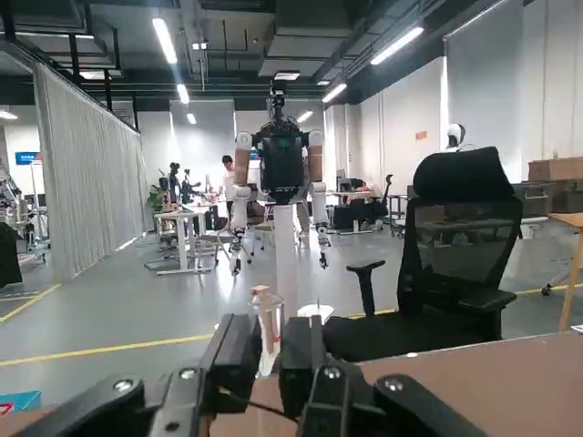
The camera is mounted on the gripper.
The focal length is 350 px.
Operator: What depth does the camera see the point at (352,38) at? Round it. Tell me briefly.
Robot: Around 5.9 meters.
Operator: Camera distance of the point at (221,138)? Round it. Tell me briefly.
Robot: About 7.0 meters.
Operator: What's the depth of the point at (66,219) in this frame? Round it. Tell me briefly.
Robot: 4.3 meters or so.
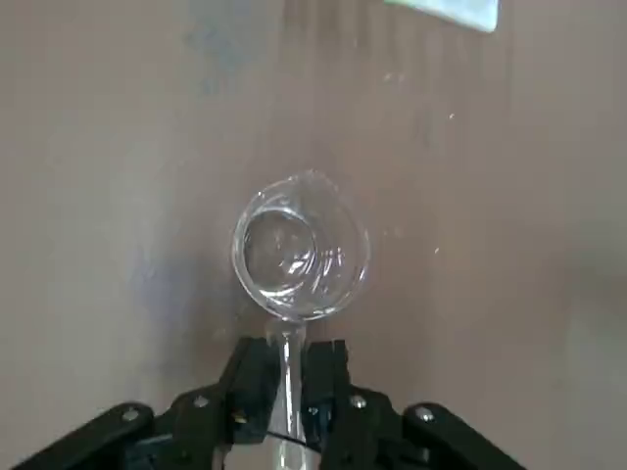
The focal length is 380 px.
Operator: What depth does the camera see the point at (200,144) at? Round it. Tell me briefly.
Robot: Around 0.3 meters.
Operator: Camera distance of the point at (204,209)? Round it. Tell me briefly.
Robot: About 0.3 meters.
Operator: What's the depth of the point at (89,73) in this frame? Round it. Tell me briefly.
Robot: 0.3 meters or so.
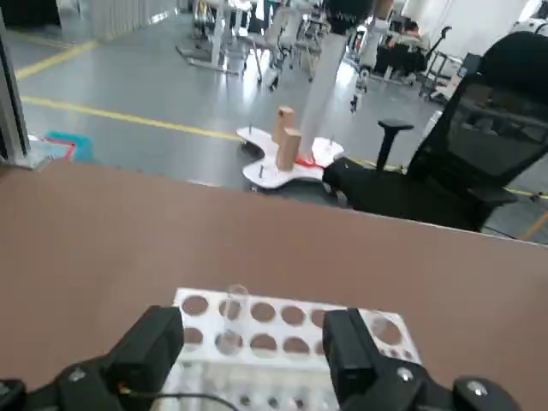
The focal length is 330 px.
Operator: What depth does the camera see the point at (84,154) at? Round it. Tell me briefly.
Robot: Around 1.8 meters.
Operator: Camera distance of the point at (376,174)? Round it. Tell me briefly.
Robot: About 1.6 meters.
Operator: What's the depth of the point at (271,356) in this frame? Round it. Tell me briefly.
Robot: 0.3 meters or so.
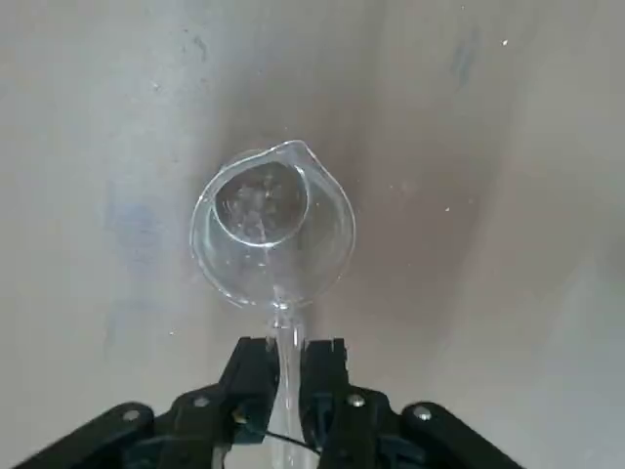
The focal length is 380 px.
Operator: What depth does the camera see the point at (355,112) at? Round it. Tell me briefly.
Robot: Around 0.3 meters.
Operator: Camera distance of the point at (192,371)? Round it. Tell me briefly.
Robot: About 0.3 meters.
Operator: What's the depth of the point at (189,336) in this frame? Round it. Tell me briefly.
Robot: 0.3 meters or so.
